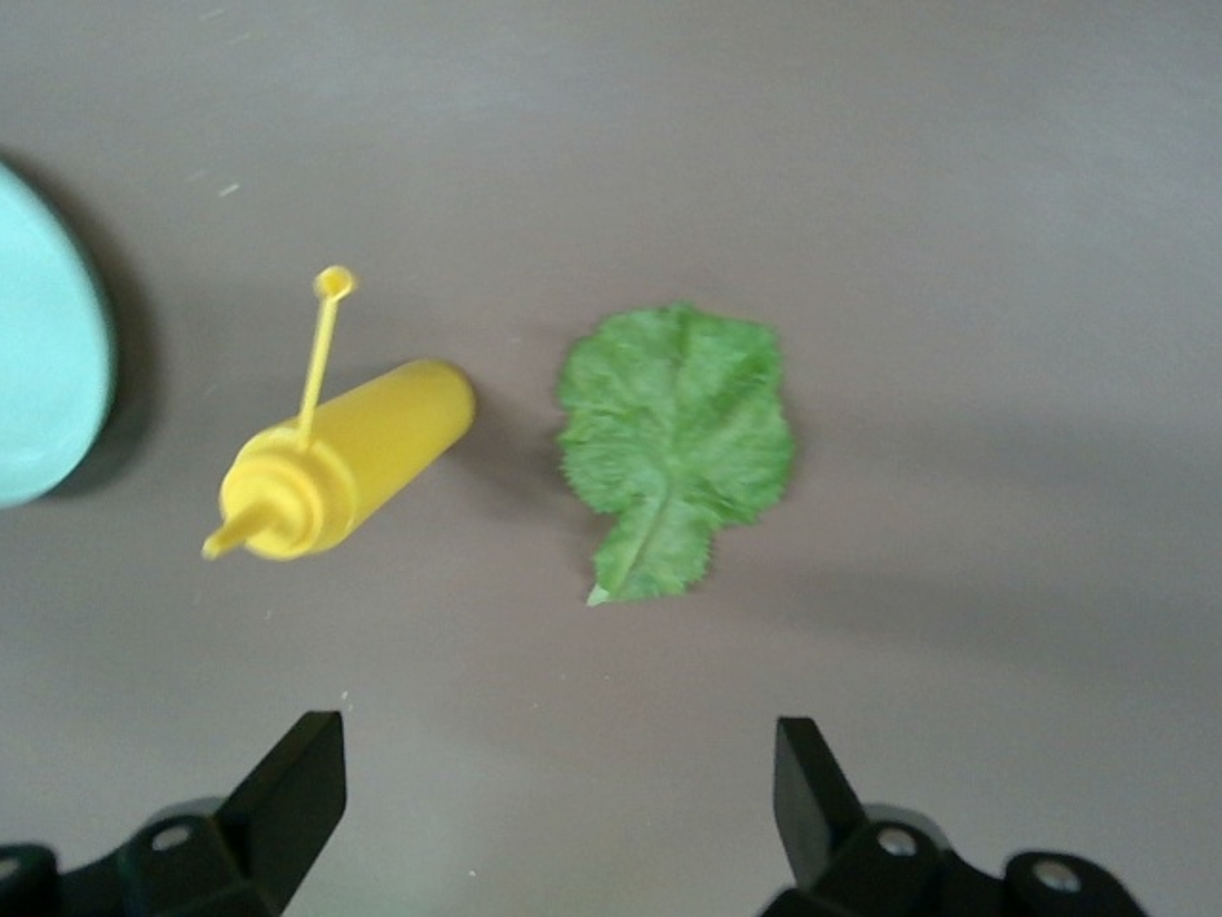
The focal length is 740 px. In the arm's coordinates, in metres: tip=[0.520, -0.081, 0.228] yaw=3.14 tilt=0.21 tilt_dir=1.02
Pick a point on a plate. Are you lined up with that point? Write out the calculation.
Plate: pixel (58, 339)
Spot straight below the gripper: (637, 455)
Gap right in the image ≈ -0.318 m
Gap up in the image ≈ 0.055 m
Image right, in the arm's axes = (cos(yaw), sin(yaw)) = (cos(3.14), sin(3.14)) = (-1.000, 0.002)
Image up, in the arm's axes = (-sin(yaw), cos(yaw)) = (-0.002, -1.000)
Move = gap right × image right + gap up × image up = -0.318 × (-1.000, 0.002) + 0.055 × (-0.002, -1.000) = (0.318, -0.056) m
New position = tip + move = (0.520, -0.081) + (0.318, -0.056) = (0.838, -0.137) m
Distance to move = √(0.318² + (-0.056)²) = 0.323 m
Lined up (within 0.02 m)? 0.323 ≥ 0.02, so no
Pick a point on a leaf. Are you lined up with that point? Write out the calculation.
Leaf: pixel (676, 440)
Spot straight below the gripper: (637, 455)
Gap right in the image ≈ 0.019 m
Gap up in the image ≈ 0.007 m
Image right, in the arm's axes = (cos(yaw), sin(yaw)) = (cos(3.14), sin(3.14)) = (-1.000, 0.002)
Image up, in the arm's axes = (-sin(yaw), cos(yaw)) = (-0.002, -1.000)
Move = gap right × image right + gap up × image up = 0.019 × (-1.000, 0.002) + 0.007 × (-0.002, -1.000) = (-0.019, -0.007) m
New position = tip + move = (0.520, -0.081) + (-0.019, -0.007) = (0.501, -0.088) m
Distance to move = √((-0.019)² + (-0.007)²) = 0.02025 m
Lined up (within 0.02 m)? 0.02025 ≥ 0.02, so no
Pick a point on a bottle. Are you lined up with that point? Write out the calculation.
Bottle: pixel (312, 476)
Spot straight below the gripper: (637, 455)
Gap right in the image ≈ -0.101 m
Gap up in the image ≈ 0.029 m (measured parallel to the ground, though from here the point appears below the landing spot)
Image right, in the arm's axes = (cos(yaw), sin(yaw)) = (cos(3.14), sin(3.14)) = (-1.000, 0.002)
Image up, in the arm's axes = (-sin(yaw), cos(yaw)) = (-0.002, -1.000)
Move = gap right × image right + gap up × image up = -0.101 × (-1.000, 0.002) + 0.029 × (-0.002, -1.000) = (0.101, -0.029) m
New position = tip + move = (0.520, -0.081) + (0.101, -0.029) = (0.621, -0.110) m
Distance to move = √(0.101² + (-0.029)²) = 0.105 m
Lined up (within 0.02 m)? 0.105 ≥ 0.02, so no
